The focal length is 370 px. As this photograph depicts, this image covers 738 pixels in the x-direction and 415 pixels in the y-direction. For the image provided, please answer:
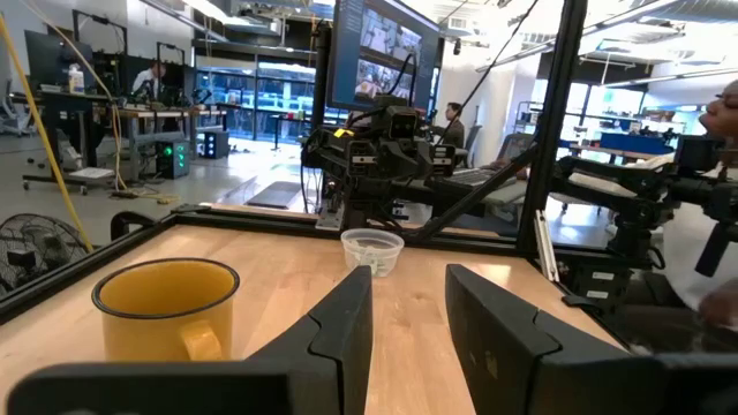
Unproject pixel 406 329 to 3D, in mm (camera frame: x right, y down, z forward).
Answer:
(44, 150, 474)

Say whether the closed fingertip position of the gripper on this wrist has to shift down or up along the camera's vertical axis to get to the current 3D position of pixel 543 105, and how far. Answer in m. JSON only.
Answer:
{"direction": "up", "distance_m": 0.232}

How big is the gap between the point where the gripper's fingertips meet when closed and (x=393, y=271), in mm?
545

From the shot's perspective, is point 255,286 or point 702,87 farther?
point 702,87

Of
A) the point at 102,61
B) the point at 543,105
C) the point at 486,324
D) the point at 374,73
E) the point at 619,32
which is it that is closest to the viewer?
the point at 486,324

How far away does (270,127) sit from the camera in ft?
18.153

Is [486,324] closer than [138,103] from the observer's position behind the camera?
Yes

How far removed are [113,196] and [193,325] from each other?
448.1cm

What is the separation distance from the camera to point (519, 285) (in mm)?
644

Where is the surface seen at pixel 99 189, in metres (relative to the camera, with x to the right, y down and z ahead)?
(-3.027, -0.242, 4.112)

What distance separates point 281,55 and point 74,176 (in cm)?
302.5

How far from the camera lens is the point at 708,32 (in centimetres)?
456.8

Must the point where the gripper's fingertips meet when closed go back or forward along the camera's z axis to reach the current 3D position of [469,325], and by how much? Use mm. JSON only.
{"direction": "back", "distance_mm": 23}

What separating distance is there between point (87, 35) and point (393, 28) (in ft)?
15.940

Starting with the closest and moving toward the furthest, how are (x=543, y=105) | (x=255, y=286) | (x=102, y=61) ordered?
(x=255, y=286)
(x=543, y=105)
(x=102, y=61)

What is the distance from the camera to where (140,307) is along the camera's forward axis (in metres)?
0.349

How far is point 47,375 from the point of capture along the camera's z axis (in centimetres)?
3.5

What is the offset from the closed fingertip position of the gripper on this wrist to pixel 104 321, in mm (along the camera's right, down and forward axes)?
(-216, 65, 174)

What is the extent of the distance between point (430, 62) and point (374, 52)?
0.447 meters

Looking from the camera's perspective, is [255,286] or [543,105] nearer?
[255,286]

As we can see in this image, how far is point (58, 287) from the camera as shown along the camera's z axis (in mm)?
467

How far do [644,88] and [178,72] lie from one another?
20.754ft

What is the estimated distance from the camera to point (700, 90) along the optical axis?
467.0cm

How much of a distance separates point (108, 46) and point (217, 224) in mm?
5336

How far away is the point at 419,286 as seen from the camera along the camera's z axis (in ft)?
1.971

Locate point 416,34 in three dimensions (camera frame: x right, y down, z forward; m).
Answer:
(0.190, -0.750, 1.572)

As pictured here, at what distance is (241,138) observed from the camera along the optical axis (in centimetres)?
565.6
